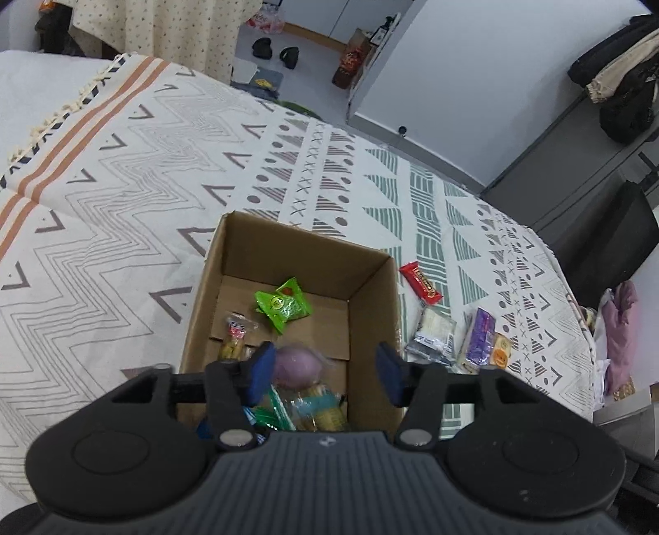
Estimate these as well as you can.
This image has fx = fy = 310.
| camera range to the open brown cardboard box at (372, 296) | 28.8 centimeters |
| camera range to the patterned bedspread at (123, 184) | 31.5 centimeters |
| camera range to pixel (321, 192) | 43.6 centimeters |
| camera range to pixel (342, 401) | 28.3 centimeters |
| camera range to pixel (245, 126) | 45.8 centimeters |
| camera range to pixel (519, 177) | 138.1 centimeters |
